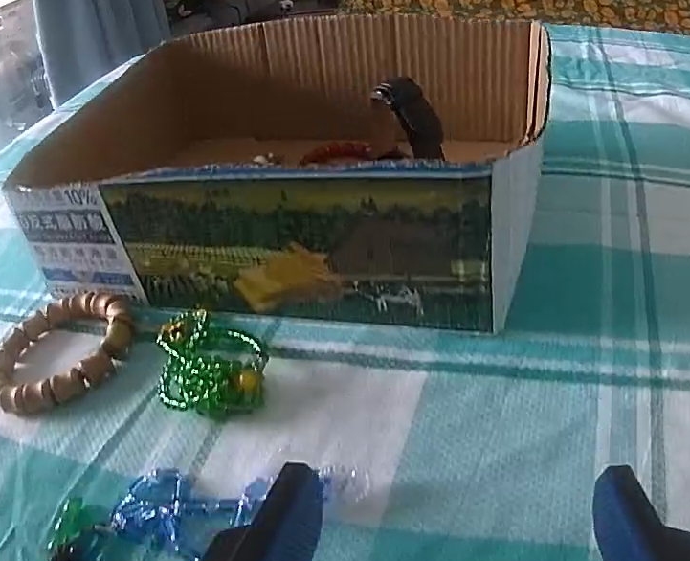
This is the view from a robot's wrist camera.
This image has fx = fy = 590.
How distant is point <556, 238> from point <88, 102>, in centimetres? 32.0cm
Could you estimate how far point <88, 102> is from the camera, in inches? 14.6in
